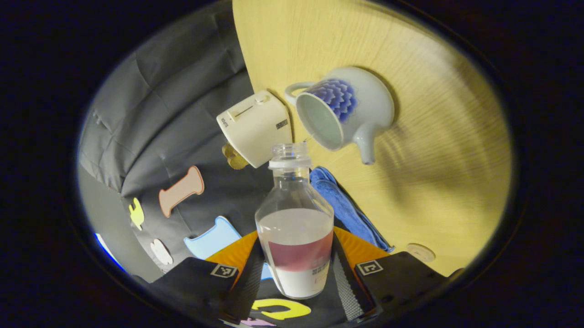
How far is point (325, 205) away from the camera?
0.11 m

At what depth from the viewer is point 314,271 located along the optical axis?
0.09 metres

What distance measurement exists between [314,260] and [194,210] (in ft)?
1.94

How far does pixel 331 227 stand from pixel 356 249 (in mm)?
31

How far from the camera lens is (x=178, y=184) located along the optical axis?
0.52 m

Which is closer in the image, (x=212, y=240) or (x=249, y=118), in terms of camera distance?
(x=249, y=118)

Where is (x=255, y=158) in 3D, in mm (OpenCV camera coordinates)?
(-103, -27, 400)

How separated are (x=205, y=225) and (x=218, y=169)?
26.7cm

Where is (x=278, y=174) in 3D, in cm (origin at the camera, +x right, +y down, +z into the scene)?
(-1.0, 0.6, 10.6)

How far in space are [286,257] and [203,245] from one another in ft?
1.95

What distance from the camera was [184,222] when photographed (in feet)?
1.55

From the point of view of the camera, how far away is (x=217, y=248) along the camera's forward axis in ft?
1.45

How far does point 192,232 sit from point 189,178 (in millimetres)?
270

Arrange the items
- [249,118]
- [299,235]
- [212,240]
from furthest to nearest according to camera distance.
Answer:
1. [212,240]
2. [249,118]
3. [299,235]

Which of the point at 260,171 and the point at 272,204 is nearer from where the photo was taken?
the point at 272,204

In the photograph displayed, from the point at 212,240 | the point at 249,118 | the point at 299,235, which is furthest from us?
the point at 212,240

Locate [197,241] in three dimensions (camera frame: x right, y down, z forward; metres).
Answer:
(-0.407, 0.360, 0.449)

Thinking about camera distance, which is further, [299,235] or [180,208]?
[180,208]

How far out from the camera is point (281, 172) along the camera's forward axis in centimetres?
10.5

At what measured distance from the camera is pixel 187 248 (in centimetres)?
43.7

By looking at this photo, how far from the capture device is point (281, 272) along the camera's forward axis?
0.09 m

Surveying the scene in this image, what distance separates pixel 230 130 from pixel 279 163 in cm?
25.5

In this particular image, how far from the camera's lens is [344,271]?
0.213 ft
